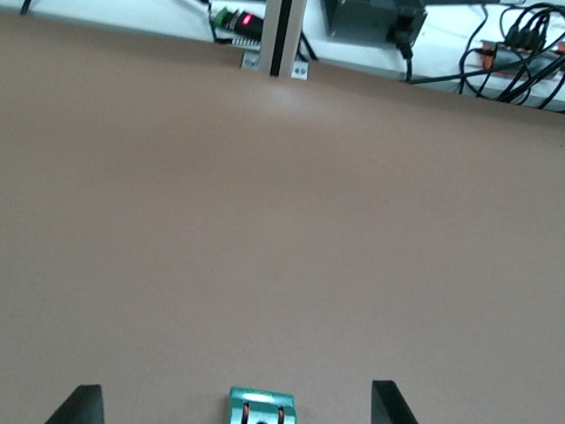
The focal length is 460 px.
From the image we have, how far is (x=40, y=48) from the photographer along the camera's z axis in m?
0.493

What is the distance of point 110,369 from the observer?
1.014 ft

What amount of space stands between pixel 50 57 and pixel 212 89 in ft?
0.589

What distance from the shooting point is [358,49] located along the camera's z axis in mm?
590

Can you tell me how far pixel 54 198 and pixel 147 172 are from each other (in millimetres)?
82

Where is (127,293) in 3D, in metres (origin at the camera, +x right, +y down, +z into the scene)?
(-0.119, 0.063, 0.344)

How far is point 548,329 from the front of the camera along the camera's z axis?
1.266 ft

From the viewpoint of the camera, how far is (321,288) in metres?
0.374

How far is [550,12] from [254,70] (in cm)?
38.4

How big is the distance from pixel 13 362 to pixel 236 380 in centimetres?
15.3

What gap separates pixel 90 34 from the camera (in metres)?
0.520

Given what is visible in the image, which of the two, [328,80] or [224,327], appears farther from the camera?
[328,80]

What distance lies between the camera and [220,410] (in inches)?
12.00

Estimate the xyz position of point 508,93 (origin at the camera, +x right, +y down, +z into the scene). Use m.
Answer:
(0.288, -0.152, 0.590)

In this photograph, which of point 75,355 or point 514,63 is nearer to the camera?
point 75,355

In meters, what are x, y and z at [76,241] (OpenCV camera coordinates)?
(-0.167, 0.024, 0.362)

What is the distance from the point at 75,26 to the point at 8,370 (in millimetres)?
400

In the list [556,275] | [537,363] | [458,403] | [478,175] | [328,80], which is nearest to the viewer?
[458,403]

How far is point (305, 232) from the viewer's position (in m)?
0.404

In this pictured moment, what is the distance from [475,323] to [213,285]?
217mm

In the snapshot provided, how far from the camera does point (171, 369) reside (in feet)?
1.036

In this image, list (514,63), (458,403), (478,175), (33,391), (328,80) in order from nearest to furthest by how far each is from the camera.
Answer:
(33,391)
(458,403)
(478,175)
(328,80)
(514,63)

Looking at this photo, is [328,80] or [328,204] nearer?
[328,204]
